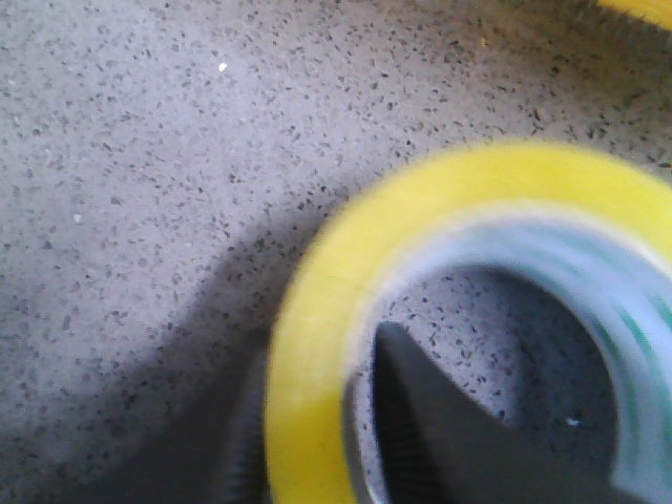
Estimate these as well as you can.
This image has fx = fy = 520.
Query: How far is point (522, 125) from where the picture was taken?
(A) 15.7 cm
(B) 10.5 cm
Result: (A)
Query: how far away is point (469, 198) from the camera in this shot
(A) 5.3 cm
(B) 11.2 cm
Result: (B)
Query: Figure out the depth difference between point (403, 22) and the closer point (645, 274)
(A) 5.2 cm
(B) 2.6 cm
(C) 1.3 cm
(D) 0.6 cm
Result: (A)
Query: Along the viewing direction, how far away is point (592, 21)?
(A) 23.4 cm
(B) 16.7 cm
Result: (B)
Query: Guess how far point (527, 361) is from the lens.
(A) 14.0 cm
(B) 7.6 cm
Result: (A)
